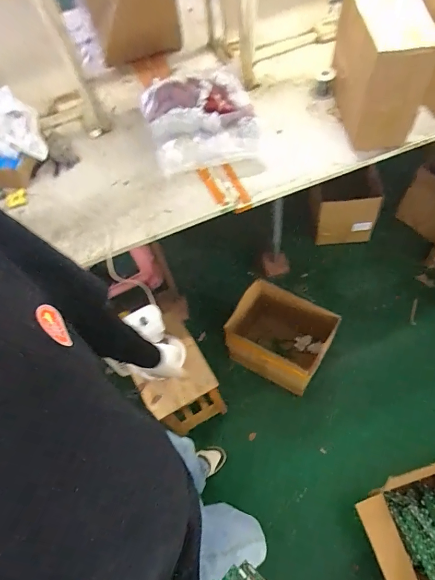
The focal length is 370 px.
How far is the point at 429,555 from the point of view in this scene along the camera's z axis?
984mm

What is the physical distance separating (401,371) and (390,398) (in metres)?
0.12

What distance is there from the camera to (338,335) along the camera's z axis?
1.50 m

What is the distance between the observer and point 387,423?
1374 mm

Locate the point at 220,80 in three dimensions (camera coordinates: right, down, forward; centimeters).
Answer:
(1.8, -60.6, 120.4)

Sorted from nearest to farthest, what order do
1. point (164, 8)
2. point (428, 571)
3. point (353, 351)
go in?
point (428, 571)
point (164, 8)
point (353, 351)

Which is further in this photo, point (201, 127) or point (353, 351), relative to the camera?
point (353, 351)

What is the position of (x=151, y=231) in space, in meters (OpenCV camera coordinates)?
(-0.165, -0.141, 1.011)

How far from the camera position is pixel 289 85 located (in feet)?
4.03

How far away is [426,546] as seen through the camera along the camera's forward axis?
99.5cm

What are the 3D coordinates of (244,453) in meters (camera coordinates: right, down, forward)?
(0.099, 0.605, 1.286)

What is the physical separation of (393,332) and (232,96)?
1.04 metres

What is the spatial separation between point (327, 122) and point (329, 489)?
1218 mm

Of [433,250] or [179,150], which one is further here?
[433,250]

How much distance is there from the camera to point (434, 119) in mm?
1119

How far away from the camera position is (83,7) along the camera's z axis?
133.1cm

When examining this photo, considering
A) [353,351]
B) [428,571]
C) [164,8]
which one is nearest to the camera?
[428,571]

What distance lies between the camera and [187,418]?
4.318 ft

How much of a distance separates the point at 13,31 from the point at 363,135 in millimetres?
999

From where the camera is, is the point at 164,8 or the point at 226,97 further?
the point at 164,8

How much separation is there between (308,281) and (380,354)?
0.43m

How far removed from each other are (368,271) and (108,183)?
109.9 cm

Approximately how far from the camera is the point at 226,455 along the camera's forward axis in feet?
4.22
